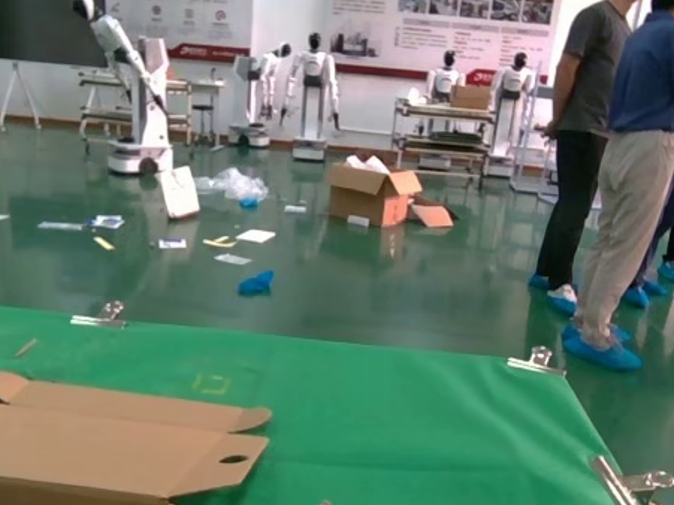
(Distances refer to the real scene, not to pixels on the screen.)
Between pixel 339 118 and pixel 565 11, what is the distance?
2537 mm

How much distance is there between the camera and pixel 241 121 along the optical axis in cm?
665.0

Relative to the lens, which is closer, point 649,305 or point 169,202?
point 649,305

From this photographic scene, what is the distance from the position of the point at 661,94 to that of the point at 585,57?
59.2 centimetres

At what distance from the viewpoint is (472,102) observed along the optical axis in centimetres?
599.8

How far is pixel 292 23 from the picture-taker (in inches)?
248.12

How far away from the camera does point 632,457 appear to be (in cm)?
183.7

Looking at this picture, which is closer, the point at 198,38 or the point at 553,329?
the point at 553,329

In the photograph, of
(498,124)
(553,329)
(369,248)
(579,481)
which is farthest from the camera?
(498,124)

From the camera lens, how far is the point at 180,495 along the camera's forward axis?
40.5 centimetres

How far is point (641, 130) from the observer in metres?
2.114

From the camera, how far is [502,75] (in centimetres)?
596.1

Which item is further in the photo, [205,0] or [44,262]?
[205,0]

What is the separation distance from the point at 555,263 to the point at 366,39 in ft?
13.027

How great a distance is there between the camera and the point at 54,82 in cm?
673.6

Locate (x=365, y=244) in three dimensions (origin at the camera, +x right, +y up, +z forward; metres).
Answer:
(0.195, 0.053, 4.020)

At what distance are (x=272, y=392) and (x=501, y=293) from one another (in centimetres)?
283.6

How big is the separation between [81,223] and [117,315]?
3339 mm

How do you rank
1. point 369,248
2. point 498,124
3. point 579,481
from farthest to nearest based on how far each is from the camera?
point 498,124, point 369,248, point 579,481

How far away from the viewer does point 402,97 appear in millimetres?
6307

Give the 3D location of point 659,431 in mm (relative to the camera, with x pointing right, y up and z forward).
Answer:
(1146, -633, 2004)

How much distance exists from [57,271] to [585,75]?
2.728m

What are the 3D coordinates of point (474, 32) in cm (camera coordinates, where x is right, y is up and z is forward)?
(142.2, 227.2, 613.9)
